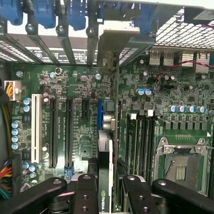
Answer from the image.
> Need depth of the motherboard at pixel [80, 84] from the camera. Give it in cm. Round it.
Roughly 23 cm.
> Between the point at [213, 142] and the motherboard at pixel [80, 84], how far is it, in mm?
About 203 mm, straight-line.
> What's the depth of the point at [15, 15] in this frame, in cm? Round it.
10 cm.
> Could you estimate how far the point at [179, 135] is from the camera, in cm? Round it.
Close to 25 cm.
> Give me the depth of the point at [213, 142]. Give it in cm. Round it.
Approximately 25 cm.
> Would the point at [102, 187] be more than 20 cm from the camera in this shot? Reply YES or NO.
NO
